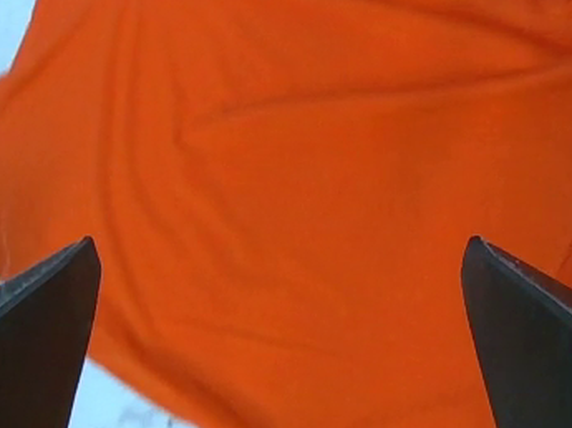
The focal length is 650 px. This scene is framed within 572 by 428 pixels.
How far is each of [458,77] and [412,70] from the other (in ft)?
0.099

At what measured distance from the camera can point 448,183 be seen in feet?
1.213

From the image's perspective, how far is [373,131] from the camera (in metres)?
0.399

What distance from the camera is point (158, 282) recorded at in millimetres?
472

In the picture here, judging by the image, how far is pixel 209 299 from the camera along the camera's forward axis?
44.6 centimetres

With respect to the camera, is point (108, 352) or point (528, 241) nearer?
point (528, 241)

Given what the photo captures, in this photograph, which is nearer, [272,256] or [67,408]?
[67,408]

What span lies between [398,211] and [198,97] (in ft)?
0.608

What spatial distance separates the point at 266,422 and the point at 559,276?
0.197m

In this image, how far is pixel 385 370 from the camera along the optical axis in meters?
0.374

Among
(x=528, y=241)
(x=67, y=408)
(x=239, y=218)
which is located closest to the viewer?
(x=67, y=408)

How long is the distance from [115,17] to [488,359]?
1.605 feet

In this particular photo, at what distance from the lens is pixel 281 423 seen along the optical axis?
0.406m

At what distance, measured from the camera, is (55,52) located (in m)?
0.578

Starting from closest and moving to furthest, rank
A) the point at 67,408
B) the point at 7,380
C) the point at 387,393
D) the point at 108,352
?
the point at 7,380, the point at 67,408, the point at 387,393, the point at 108,352

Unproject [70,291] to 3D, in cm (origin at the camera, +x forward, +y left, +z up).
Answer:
(13.3, 4.4, -1.6)

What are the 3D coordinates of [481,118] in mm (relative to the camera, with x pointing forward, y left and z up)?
(364, -111, 54)

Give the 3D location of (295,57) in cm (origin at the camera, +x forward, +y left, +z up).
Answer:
(43.8, -0.7, 10.7)

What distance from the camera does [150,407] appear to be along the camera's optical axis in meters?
0.466

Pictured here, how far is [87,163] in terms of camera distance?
534 millimetres

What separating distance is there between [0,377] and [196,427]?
0.359 meters

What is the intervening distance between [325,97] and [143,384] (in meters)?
0.239
